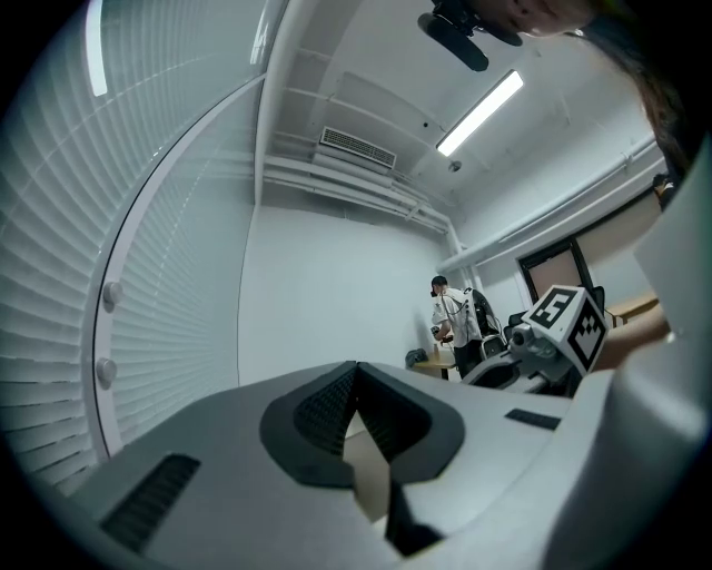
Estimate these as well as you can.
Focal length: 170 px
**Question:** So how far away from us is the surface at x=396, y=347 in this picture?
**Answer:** 189.0 cm

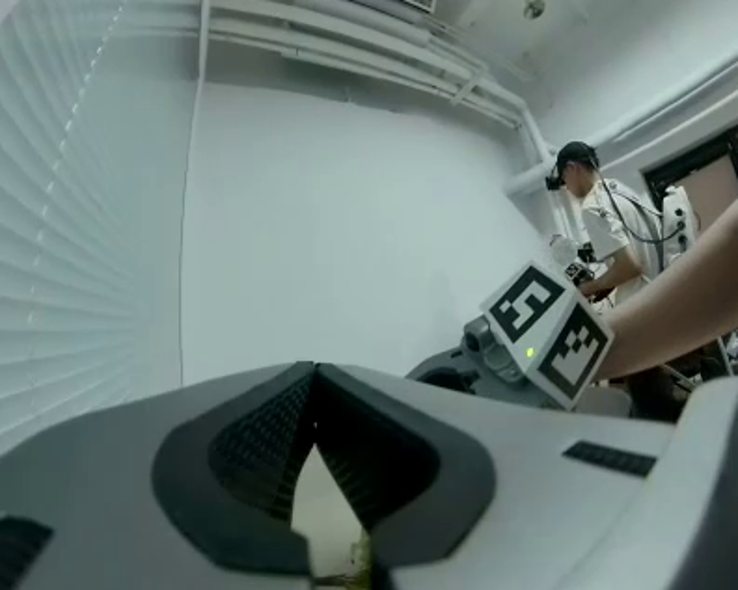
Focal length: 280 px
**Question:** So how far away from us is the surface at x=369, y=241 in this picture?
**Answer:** 176.6 cm

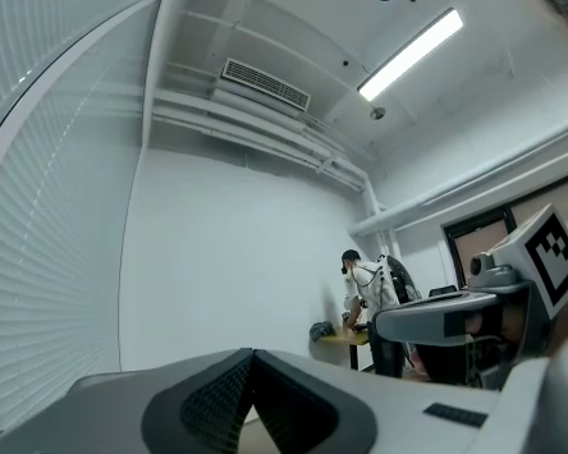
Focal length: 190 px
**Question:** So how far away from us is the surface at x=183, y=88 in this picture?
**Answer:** 171.3 cm

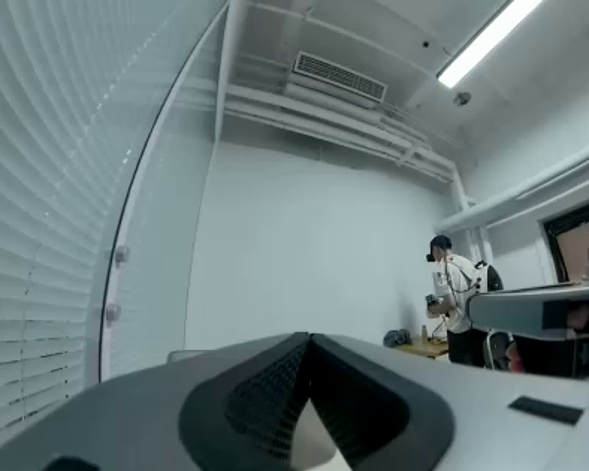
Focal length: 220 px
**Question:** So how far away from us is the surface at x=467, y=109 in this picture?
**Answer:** 229.0 cm

